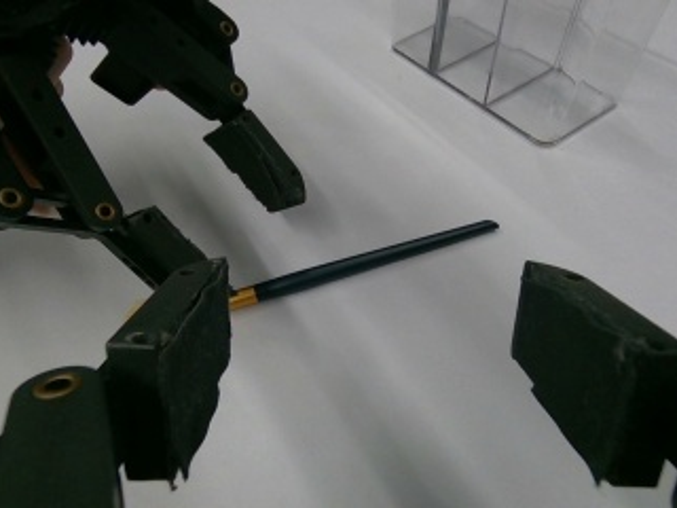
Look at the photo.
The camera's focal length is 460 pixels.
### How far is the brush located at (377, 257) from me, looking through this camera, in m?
0.198m.

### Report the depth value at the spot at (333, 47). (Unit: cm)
30.7cm.

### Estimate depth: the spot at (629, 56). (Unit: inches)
8.6in.

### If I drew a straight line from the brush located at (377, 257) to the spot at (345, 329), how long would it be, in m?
0.035m.

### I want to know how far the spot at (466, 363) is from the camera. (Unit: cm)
17.2cm.

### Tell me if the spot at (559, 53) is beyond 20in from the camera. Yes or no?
No.

